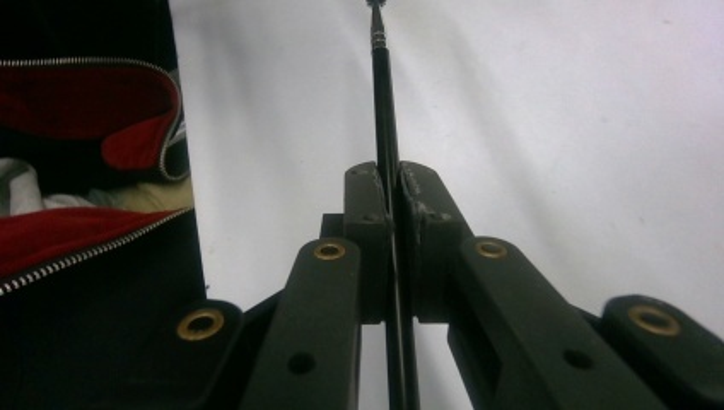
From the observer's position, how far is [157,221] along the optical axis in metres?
0.219

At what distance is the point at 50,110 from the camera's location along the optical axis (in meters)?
0.273

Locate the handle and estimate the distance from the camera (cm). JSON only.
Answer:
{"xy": [385, 94], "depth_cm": 12.3}

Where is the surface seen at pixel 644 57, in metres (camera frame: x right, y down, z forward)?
(0.131, -0.068, 0.171)

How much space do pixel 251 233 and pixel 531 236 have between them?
133 millimetres

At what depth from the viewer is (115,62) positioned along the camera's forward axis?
0.289 meters

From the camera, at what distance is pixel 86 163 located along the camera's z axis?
0.976 ft

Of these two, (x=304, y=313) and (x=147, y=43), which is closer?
(x=304, y=313)

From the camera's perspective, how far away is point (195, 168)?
0.227 m

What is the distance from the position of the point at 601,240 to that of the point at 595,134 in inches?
1.94

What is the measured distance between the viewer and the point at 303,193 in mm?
194

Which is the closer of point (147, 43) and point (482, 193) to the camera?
point (482, 193)

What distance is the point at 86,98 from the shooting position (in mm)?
285

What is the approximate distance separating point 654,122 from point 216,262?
21.3 centimetres

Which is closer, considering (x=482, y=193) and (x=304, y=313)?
(x=304, y=313)

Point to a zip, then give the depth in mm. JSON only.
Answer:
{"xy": [87, 62], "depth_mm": 283}

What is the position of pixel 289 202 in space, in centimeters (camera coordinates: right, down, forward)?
(-3.8, -0.1, 19.5)

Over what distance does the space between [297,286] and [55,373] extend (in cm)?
16.8

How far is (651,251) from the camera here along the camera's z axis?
13.6cm
